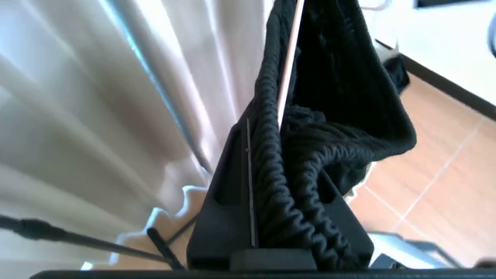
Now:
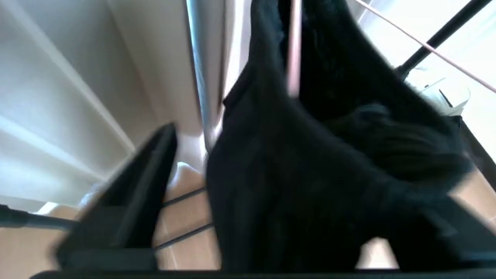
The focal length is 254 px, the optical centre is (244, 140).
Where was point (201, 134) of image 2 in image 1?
[190, 149]
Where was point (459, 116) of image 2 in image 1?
[400, 54]
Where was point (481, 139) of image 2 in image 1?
[434, 66]
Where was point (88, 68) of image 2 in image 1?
[75, 115]
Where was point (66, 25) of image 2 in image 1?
[49, 84]
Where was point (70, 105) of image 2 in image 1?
[71, 152]
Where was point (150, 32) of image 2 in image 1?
[111, 71]
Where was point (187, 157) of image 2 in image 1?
[189, 179]
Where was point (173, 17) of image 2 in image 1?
[123, 52]
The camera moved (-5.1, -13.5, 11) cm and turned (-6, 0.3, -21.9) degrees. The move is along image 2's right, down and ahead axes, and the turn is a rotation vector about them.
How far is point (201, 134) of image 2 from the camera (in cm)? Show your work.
Match in image 1: (190, 149)
Lens distortion: small
With the camera's turn undone = (190, 149) rotated by (6, -0.3, 21.9) degrees = (194, 102)
Parallax in y = 102 - 134 = -32 px
Pixels from centre = 102 - 140 = -38 px
Depth = (focal length * move down - pixels from centre * move ahead) / parallax = (254 * (-13.5) - (-38) * 11) / (-32) = (-3429 - (-418)) / (-32) = -3011 / (-32) = 94.1 cm
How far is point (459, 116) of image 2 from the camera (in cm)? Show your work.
Match in image 1: (400, 54)
Lens distortion: small
With the camera's turn undone = (400, 54) rotated by (6, -0.3, 21.9) degrees = (429, 91)
Parallax in x = 429 - 459 = -30 px
Pixels from centre = 429 - 244 = 185 px
Depth = (focal length * move right - pixels from centre * move ahead) / parallax = (254 * (-5.1) - 185 * 11) / (-30) = (-1295.4 - 2035) / (-30) = -3330.4 / (-30) = 111.0 cm
